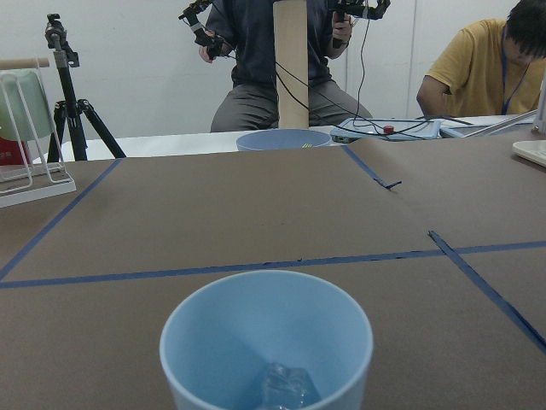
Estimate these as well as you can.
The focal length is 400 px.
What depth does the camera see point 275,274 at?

About 18.0 cm.

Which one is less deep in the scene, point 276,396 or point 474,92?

Point 276,396.

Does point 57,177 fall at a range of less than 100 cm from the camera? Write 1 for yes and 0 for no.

1

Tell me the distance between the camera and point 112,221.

About 45.5 cm.

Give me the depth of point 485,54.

About 150.9 cm.

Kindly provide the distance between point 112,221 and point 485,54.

About 156.7 cm.

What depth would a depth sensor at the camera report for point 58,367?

About 24.9 cm.

